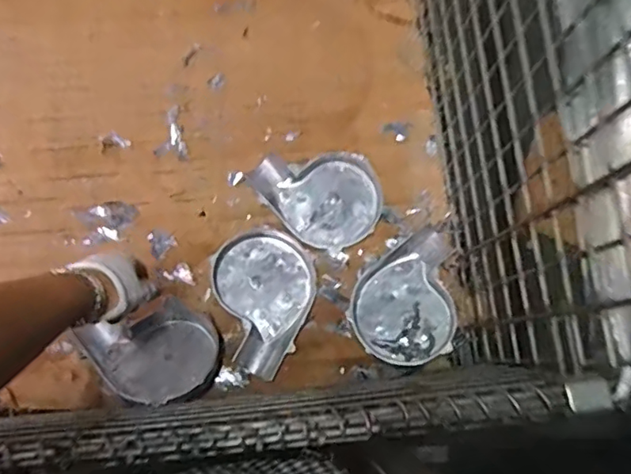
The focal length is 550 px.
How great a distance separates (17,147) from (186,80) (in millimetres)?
288

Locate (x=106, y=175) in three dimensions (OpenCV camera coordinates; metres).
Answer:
(-0.330, -0.097, 0.858)

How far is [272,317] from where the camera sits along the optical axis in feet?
2.646

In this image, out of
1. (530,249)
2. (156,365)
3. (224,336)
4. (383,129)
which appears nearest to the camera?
(530,249)

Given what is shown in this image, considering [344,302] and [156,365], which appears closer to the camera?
[156,365]

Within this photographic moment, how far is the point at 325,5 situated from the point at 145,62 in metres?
0.321

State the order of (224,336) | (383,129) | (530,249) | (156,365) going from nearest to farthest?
(530,249)
(156,365)
(224,336)
(383,129)

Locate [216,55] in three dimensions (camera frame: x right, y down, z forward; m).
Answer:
(-0.166, -0.304, 0.914)

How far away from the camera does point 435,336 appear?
0.791 metres

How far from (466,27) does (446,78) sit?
0.134 meters

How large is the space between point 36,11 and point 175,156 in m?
0.353

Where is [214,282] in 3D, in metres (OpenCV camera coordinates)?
(-0.147, 0.067, 0.800)

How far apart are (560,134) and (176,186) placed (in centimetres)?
55.2

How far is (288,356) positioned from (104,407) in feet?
0.840

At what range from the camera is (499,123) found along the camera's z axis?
66.8cm

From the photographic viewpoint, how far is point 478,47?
28.17 inches

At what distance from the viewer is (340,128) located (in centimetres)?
90.0

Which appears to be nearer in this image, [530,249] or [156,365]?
[530,249]

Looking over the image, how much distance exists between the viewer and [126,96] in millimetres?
890

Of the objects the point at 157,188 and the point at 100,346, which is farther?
the point at 157,188

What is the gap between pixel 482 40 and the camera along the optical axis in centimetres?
69.9

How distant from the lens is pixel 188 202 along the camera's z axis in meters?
0.850

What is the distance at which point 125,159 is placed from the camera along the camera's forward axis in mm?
863
